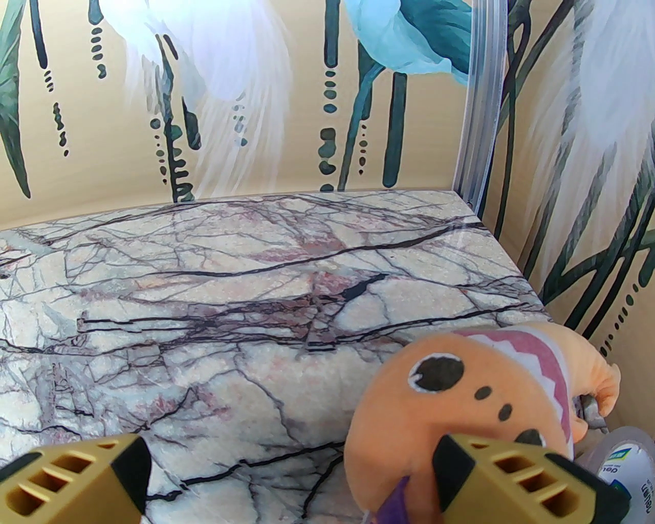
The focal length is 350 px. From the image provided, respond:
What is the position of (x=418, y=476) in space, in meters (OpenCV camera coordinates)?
(0.040, 0.069, 0.091)

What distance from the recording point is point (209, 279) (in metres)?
0.300

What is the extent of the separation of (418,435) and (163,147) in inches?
16.54

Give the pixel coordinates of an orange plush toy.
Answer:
[461, 389]

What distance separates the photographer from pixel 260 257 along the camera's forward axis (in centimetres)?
32.2

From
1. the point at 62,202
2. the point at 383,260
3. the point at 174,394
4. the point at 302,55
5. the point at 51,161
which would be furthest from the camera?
the point at 62,202

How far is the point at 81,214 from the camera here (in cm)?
43.4

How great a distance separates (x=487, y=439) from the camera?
7.3 centimetres

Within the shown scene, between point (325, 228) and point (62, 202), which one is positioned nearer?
point (325, 228)

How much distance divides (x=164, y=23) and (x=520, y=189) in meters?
0.474

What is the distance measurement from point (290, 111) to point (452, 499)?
408 mm

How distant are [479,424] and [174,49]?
0.434m

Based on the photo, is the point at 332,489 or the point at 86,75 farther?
the point at 86,75

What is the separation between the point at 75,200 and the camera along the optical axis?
0.424 metres

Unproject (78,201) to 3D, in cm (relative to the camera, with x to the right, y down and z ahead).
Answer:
(-32.0, -9.4, 42.6)

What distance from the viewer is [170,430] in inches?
7.37

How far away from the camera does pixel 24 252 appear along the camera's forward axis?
346 millimetres

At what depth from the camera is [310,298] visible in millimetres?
278
